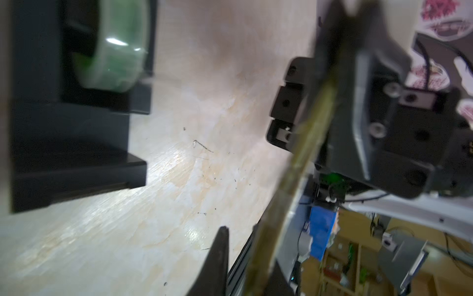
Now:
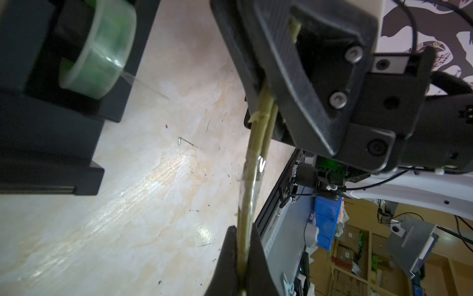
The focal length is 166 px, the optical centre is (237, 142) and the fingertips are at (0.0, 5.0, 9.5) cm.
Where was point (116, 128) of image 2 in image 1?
[140, 127]
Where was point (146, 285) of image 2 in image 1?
[152, 286]
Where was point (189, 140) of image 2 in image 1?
[203, 144]
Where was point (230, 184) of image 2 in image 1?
[236, 189]
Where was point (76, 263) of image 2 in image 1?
[92, 260]
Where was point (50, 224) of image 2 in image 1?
[72, 219]
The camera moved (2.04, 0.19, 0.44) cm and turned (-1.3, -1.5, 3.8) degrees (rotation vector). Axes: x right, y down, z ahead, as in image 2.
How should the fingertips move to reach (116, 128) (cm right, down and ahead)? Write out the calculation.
Match in image 1: (140, 127)
Lens distortion: small
Corrected for the turn = (140, 127) rotated by (1.3, 1.5, -3.8) degrees = (145, 130)
Shift in x = 145 - 116 = 29 px
Pixels from centre = 145 - 237 = -92 px
Depth = (focal length · move right - pixels from centre · move ahead) / shift = (166 · 2.04 - (-92) · 0.44) / 29 = (338.64 - (-40.48)) / 29 = 379.12 / 29 = 13.1 cm
Right of the camera = (x - centre x) · depth / focal length = (116 - 237) · 13.1 / 166 = -9.5 cm
Down from the camera = (y - centre y) · depth / focal length = (128 - 142) · 13.1 / 166 = -1.1 cm
From the fingertips = (right, down, depth) - fingertips = (-9.5, -1.1, 13.1) - (0.0, 5.0, 9.5) = (-9.5, -6.1, 3.6) cm
Between the fingers? no
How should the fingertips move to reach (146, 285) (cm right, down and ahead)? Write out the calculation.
Match in image 1: (152, 286)
Lens distortion: small
Corrected for the turn = (152, 286) rotated by (1.3, 1.5, -3.8) degrees = (168, 283)
Shift in x = 168 - 146 = 22 px
Pixels from centre = 168 - 237 = -69 px
Depth = (focal length · move right - pixels from centre · move ahead) / shift = (166 · 2.04 - (-69) · 0.44) / 22 = (338.64 - (-30.36)) / 22 = 369 / 22 = 16.8 cm
Right of the camera ≈ -9.3 cm
Down from the camera ≈ 13.6 cm
From the fingertips = (right, down, depth) - fingertips = (-9.3, 13.6, 16.8) - (0.0, 5.0, 9.5) = (-9.3, 8.6, 7.3) cm
Between the fingers? no
